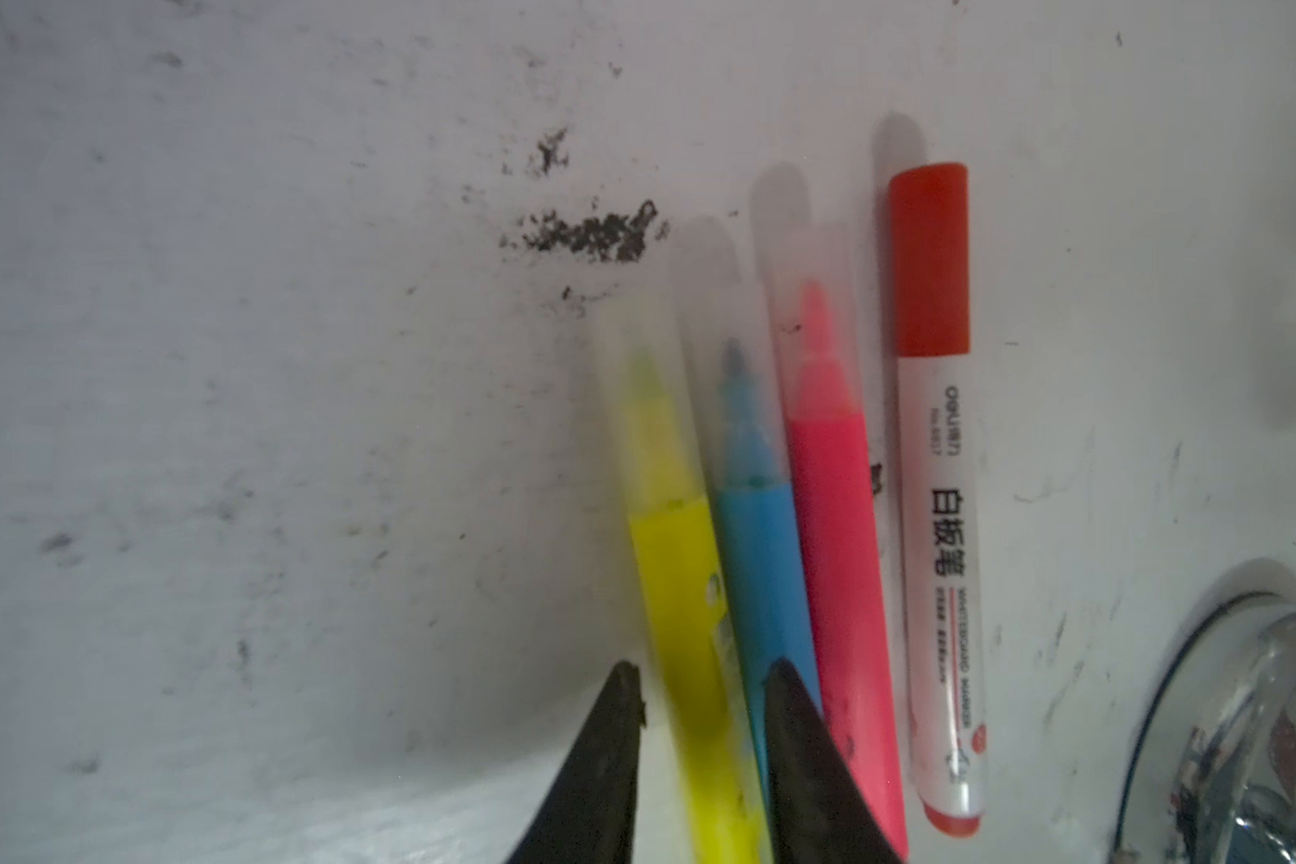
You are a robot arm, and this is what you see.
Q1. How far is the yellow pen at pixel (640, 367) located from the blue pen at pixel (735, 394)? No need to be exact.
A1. That's roughly 2 cm.

